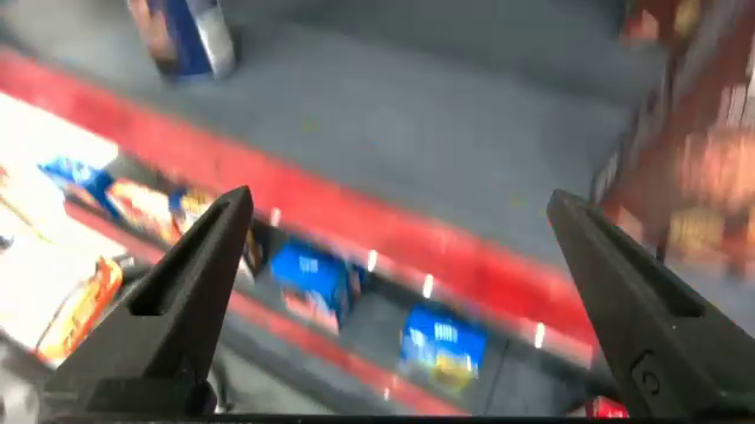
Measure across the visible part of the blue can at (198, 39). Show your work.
Physical size ≈ 5.9 cm
Edge pixels: (143, 39), (231, 39)
Apparent size = 231 - 143 = 88 px
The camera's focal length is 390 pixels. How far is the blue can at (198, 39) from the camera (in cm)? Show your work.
Depth = focal length * physical size / apparent size = 390 * 5.9 / 88 = 26.1 cm
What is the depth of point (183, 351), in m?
0.077
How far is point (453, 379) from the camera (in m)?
0.489
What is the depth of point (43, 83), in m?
0.313
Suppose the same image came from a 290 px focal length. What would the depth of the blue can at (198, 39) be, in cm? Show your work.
Depth = focal length * physical size / apparent size = 290 * 5.9 / 88 = 19.4 cm
